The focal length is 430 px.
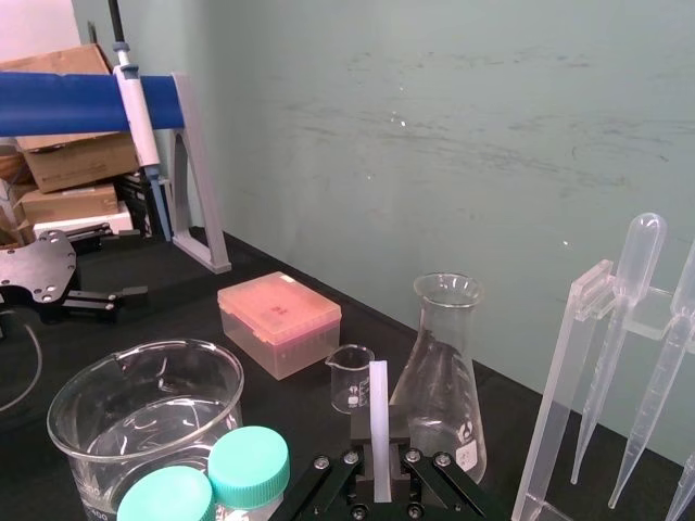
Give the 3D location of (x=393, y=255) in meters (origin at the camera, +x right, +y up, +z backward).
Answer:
(0.086, 0.024, -0.883)

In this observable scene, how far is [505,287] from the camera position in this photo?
0.707m

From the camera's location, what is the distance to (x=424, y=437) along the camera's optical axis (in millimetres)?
286

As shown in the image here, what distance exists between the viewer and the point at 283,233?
46.38 inches

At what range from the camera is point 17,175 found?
1737mm

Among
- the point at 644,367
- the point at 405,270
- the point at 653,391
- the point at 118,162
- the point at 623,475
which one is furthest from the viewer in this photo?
the point at 118,162

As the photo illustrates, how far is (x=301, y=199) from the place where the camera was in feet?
3.512

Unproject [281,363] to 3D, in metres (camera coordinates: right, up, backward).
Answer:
(-0.067, -0.091, -0.408)

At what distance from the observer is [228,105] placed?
1.211m

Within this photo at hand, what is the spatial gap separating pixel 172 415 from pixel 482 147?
0.583 m

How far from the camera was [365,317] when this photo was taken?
53.0 centimetres

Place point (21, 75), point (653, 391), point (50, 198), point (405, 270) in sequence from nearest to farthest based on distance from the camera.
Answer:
point (653, 391) → point (21, 75) → point (405, 270) → point (50, 198)

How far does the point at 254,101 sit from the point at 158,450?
106.9 cm

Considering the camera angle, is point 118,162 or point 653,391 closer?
point 653,391

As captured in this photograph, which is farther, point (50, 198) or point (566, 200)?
point (50, 198)

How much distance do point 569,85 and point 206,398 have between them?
56.9cm

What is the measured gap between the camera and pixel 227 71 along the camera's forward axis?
116.4 cm

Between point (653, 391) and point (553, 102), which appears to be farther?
point (553, 102)

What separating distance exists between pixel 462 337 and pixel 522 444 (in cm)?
14.6

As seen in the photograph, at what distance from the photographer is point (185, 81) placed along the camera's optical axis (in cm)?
58.0

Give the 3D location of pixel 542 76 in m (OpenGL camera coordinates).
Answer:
(0.258, 0.259, -0.575)

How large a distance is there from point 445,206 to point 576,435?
0.468 m

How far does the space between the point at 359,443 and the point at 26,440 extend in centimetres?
33.5
